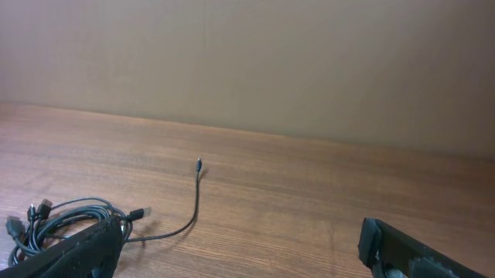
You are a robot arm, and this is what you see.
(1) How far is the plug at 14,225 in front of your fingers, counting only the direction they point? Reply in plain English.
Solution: Roughly 15.9 cm.
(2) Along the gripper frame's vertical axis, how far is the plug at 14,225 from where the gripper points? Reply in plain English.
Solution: It's 15.2 cm down in the gripper's frame.
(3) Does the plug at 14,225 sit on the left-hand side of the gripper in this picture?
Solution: yes
